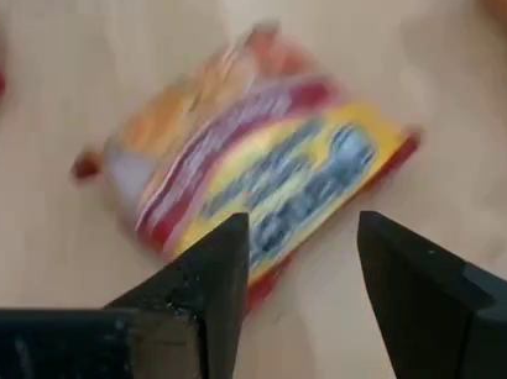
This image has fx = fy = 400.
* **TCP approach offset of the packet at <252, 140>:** 7.8 centimetres
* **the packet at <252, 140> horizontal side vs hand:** Left
